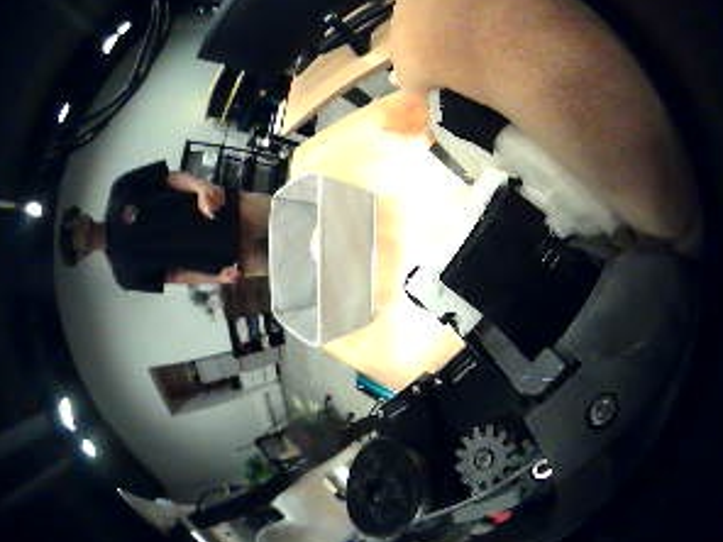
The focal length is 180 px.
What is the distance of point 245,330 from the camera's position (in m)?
2.182

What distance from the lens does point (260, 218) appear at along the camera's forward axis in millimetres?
682

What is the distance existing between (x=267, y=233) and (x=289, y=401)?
380.7cm

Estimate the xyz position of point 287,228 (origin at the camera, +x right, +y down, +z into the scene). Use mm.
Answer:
(-211, -118, 487)

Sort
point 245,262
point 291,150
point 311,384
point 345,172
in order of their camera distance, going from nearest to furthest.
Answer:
point 345,172
point 245,262
point 291,150
point 311,384

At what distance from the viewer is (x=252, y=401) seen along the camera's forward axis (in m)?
2.560

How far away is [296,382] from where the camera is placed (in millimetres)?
2646

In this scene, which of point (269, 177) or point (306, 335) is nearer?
point (306, 335)

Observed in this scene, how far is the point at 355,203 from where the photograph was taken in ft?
1.191

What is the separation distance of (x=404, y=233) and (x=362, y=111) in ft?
1.254

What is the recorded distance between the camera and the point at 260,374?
273.9 cm

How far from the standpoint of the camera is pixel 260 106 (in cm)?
182.0

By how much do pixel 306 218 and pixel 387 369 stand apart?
0.477m

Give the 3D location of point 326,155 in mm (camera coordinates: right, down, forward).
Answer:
(-117, -372, 518)

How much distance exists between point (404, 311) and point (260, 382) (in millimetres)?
3562

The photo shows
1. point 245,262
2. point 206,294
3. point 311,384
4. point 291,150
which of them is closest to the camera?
point 245,262

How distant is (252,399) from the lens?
2.570 meters

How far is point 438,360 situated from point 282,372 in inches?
142.28

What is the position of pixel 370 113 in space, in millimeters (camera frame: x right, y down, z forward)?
(20, -422, 388)

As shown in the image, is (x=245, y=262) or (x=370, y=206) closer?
(x=370, y=206)

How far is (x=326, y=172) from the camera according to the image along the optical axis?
52.3 cm

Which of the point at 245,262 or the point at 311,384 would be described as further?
the point at 311,384

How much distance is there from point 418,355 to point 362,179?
435 mm
